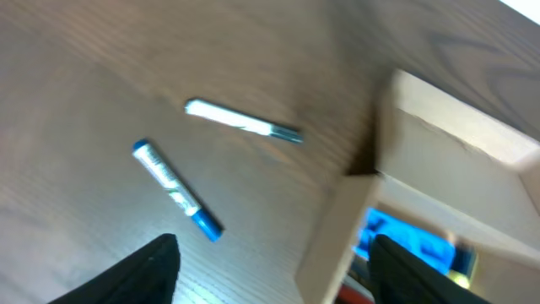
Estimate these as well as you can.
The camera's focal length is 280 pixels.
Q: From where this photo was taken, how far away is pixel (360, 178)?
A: 27.0 centimeters.
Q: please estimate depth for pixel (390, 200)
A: 31.6 centimeters.
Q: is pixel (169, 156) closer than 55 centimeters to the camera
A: Yes.
